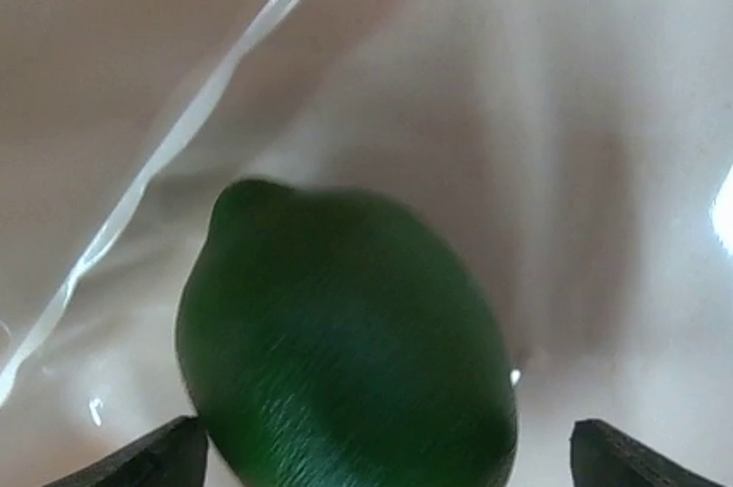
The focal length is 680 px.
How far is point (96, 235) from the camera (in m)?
0.183
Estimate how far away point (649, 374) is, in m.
0.166
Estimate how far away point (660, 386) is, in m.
0.166
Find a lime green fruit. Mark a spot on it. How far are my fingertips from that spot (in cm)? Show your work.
Where the fingertips would meet: at (389, 435), depth ≈ 14.9 cm
Lime green fruit: at (344, 359), depth ≈ 12.2 cm
Ahead = object depth - fingertip depth = 12.2 - 14.9 = -2.7 cm
Right of the fingertips ≈ -0.8 cm
Down from the fingertips ≈ -1.7 cm
Total distance = √(ahead² + right² + down²) = √((-2.7)² + (-0.8)² + (-1.7)²) = 3.3 cm
